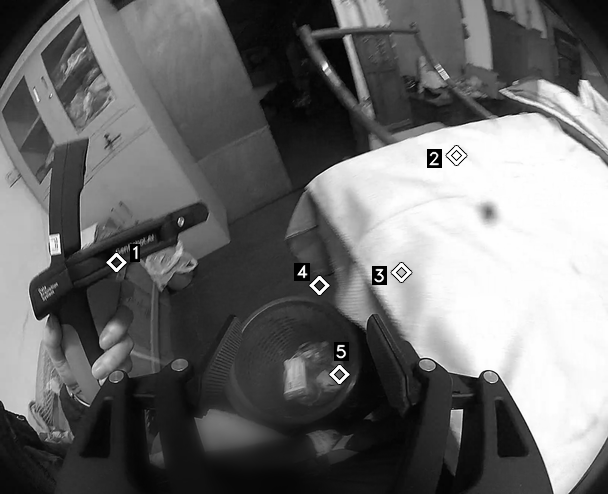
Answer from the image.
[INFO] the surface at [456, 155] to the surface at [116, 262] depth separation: 2.8 inches.
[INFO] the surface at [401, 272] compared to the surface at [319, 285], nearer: The surface at [401, 272].
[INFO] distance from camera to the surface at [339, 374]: 16.5 inches.
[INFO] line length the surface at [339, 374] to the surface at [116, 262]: 16.6 inches.
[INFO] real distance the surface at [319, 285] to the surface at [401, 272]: 33.3 inches.
